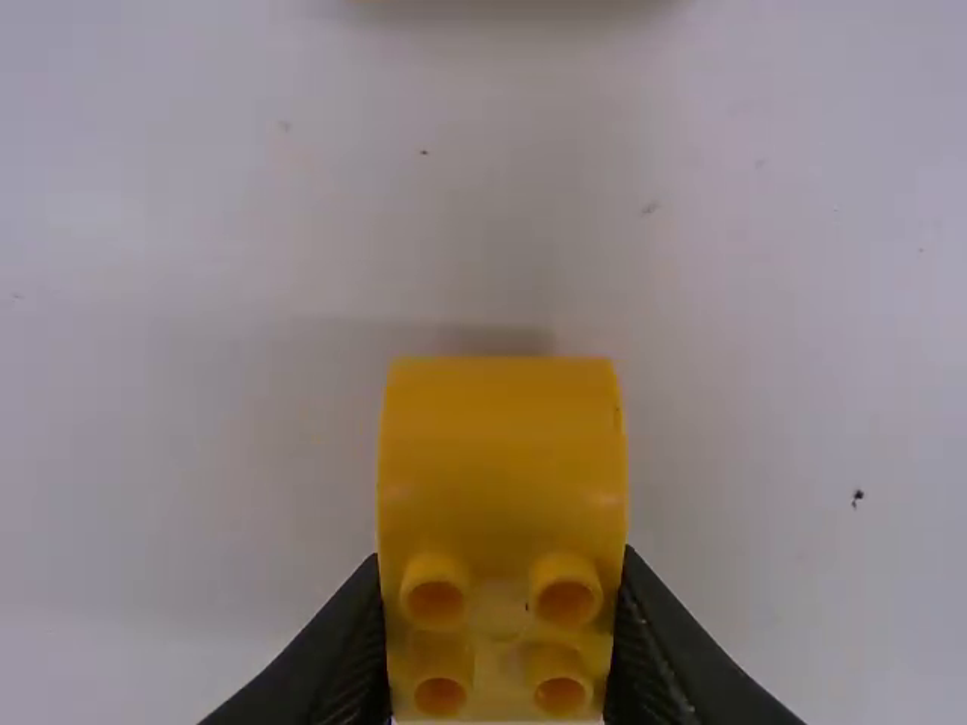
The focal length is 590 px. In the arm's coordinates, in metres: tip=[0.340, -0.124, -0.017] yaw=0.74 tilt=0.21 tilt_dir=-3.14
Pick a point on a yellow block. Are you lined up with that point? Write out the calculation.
Yellow block: at (503, 440)
Where the gripper would land: (499, 582)
Error right in the picture ≈ 0.002 m
Error up in the picture ≈ 0.031 m
Picture right, in the arm's axes = (cos(yaw), sin(yaw)) = (cos(0.74), sin(0.74)) = (0.738, 0.674)
Picture up, in the arm's axes = (-sin(yaw), cos(yaw)) = (-0.674, 0.738)
Move = error right · picture right + error up · picture up = 0.002 · (0.738, 0.674) + 0.031 · (-0.674, 0.738) = (-0.019, 0.024) m
Target = tip + move = (0.340, -0.124) + (-0.019, 0.024) = (0.321, -0.100) m
Distance to move = √((-0.019)² + 0.024²) = 0.031 m
Lined up (within 0.02 m)? 0.031 ≥ 0.02, so no
